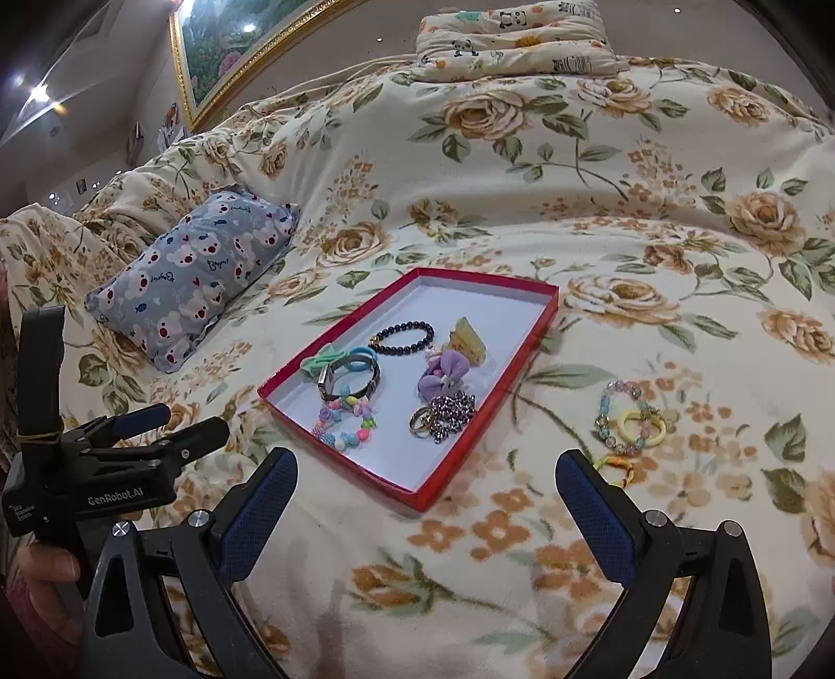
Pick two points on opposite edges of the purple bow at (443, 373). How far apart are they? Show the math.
True size ≈ 5.0 cm
Edges: (426, 400), (457, 351)
Apparent size = √((457 - 426)² + (400 - 351)²) = 58 px
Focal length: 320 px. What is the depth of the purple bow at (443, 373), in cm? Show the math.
Distance = focal length · true size / apparent size = 320 · 5.0 / 58 = 27.6 cm
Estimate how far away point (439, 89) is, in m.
0.494
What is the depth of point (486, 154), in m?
0.513
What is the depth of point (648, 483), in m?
0.162
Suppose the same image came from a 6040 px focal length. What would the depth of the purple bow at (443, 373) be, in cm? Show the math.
Distance = focal length · true size / apparent size = 6040 · 5.0 / 58 = 520.7 cm
